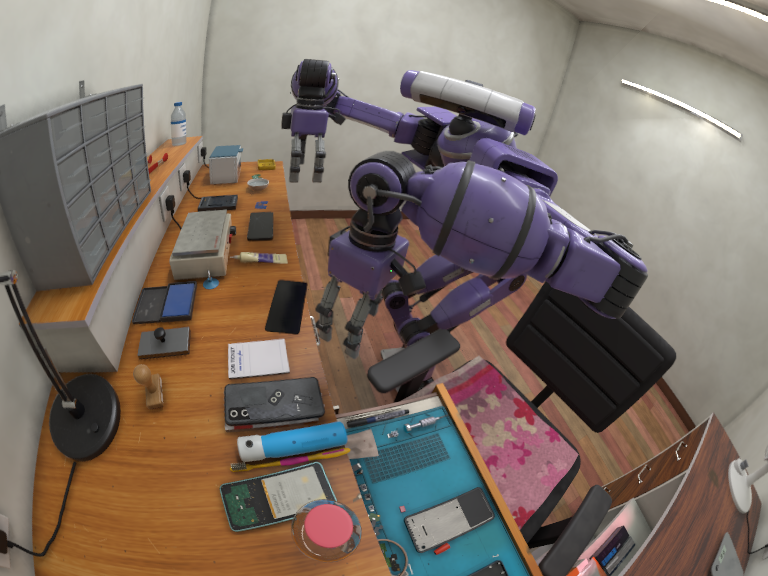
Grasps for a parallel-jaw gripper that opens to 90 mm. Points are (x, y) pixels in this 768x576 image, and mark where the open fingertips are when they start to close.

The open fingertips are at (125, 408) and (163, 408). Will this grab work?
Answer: No

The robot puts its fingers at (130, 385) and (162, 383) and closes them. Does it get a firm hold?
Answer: Yes

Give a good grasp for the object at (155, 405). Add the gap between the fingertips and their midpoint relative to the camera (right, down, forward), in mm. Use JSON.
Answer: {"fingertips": [[129, 381], [165, 382]], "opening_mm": 71, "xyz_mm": [-377, 149, 357]}

